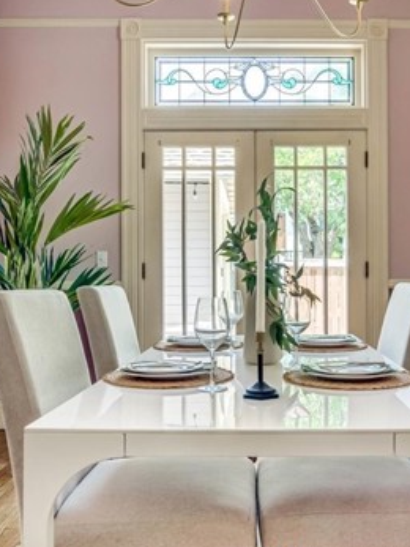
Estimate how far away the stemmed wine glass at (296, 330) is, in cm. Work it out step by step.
Edges: (298, 297), (294, 367)
Physical size ≈ 20.3 cm
Apparent size = √((298 - 294)² + (367 - 297)²) = 70 px
Focal length ≈ 660 px
Depth = focal length · physical size / apparent size = 660 · 20.3 / 70 = 191.4 cm
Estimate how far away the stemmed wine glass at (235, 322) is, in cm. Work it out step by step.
Edges: (233, 289), (237, 348)
Physical size ≈ 13.6 cm
Apparent size = √((237 - 233)² + (348 - 289)²) = 59 px
Depth = focal length · physical size / apparent size = 660 · 13.6 / 59 = 152.1 cm
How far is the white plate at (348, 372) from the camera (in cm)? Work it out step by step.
Edges: (300, 369), (397, 369)
Physical size ≈ 24.1 cm
Apparent size = 397 - 300 = 97 px
Depth = focal length · physical size / apparent size = 660 · 24.1 / 97 = 164.0 cm
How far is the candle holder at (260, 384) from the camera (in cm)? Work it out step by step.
Edges: (257, 332), (272, 400)
Physical size ≈ 14.9 cm
Apparent size = √((272 - 257)² + (400 - 332)²) = 70 px
Depth = focal length · physical size / apparent size = 660 · 14.9 / 70 = 140.5 cm
